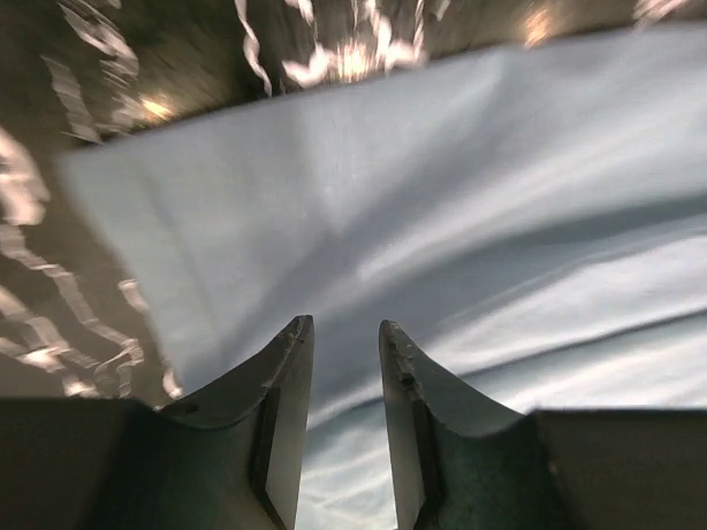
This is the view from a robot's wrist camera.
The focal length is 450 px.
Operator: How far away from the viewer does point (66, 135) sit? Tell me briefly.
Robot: Somewhere near 5.7 in.
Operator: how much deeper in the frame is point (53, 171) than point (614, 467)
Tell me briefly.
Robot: Looks like 4.6 in.
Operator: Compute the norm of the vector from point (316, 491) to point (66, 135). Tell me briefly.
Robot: It comes to 8.5 in.
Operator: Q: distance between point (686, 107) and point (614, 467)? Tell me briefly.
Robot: Best guess: 8.1 in.
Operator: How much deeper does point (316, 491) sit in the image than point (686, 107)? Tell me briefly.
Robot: Depth difference is 2.9 in.
